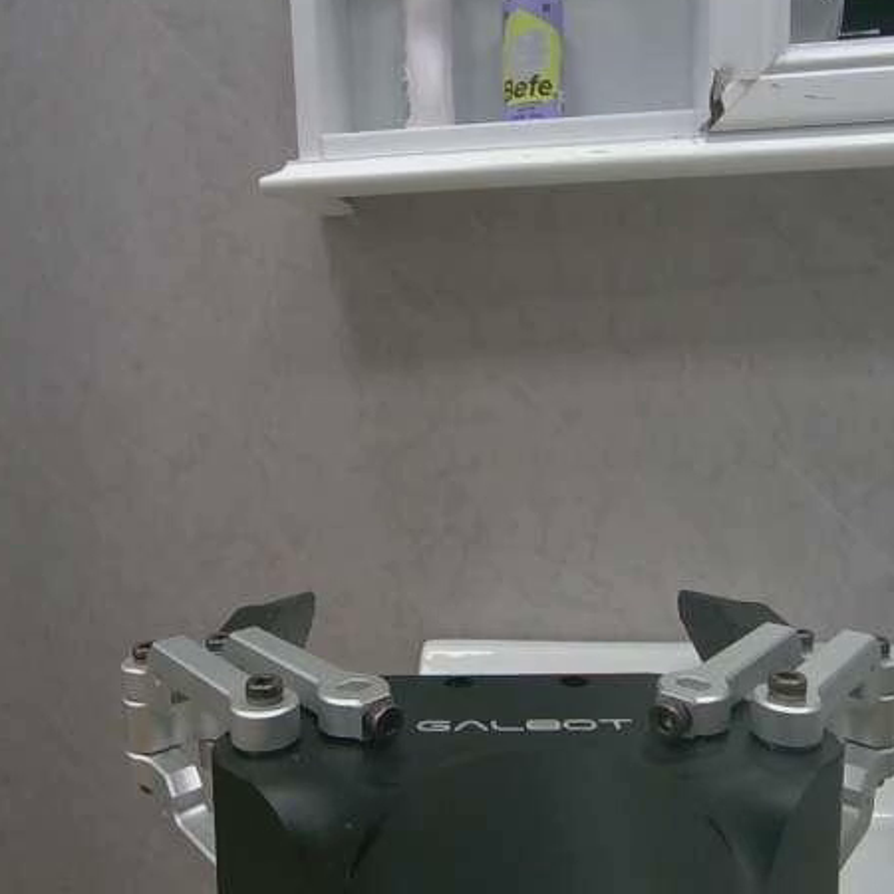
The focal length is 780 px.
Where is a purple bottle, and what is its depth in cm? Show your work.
Position in the image: (531, 8)
Opposite edges: (505, 35), (563, 35)
Apparent size = 563 - 505 = 58 px
Actual size: about 4.0 cm
Distance from the camera = focal length * actual size / apparent size = 780 * 4.0 / 58 = 53.8 cm
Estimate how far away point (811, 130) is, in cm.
48.9
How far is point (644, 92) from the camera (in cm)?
60.1
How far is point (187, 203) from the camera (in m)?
0.668
